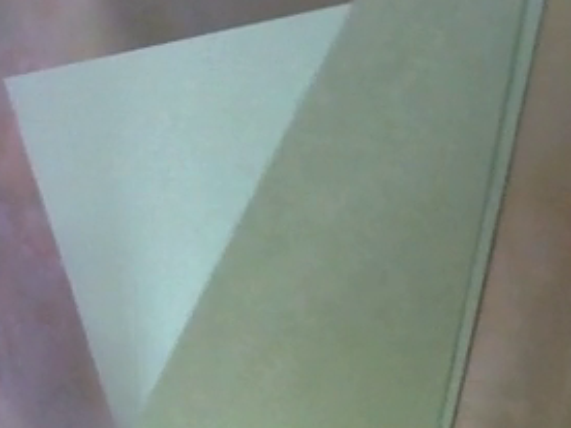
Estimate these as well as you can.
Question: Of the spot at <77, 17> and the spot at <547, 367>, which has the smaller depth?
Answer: spot at <547, 367>

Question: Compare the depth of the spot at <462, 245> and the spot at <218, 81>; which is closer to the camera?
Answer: spot at <462, 245>

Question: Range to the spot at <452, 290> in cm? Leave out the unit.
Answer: 8.6

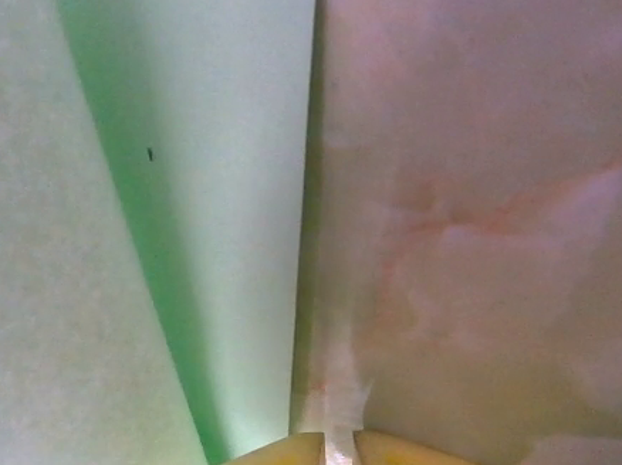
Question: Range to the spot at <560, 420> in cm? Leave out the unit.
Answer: 6.2

